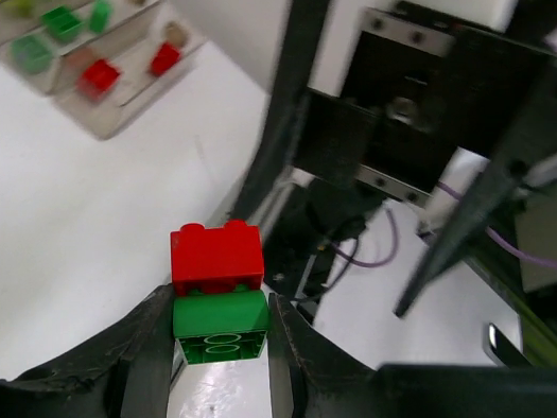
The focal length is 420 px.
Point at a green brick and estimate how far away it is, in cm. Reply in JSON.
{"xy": [32, 56], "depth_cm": 45.5}
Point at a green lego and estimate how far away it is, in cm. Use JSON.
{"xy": [103, 17], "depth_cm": 53.9}
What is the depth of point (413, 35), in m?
0.20
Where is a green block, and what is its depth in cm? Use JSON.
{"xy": [237, 335], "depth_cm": 9.9}
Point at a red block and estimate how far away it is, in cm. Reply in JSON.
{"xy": [215, 260], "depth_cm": 14.6}
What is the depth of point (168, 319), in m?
0.13
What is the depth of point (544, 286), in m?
3.05
